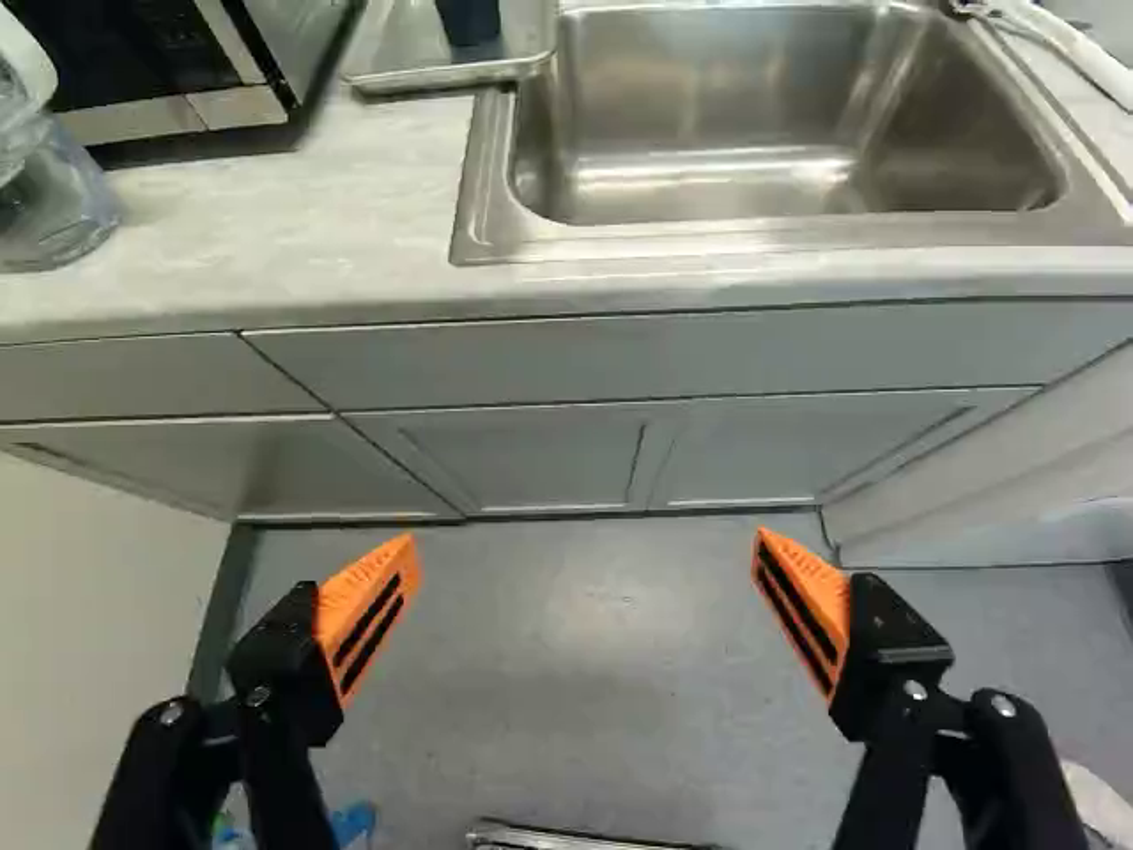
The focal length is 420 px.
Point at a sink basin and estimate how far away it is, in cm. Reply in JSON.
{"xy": [714, 124], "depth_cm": 63.1}
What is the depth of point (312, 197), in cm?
40.1
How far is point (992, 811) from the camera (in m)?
0.086
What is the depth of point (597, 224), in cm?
64.7
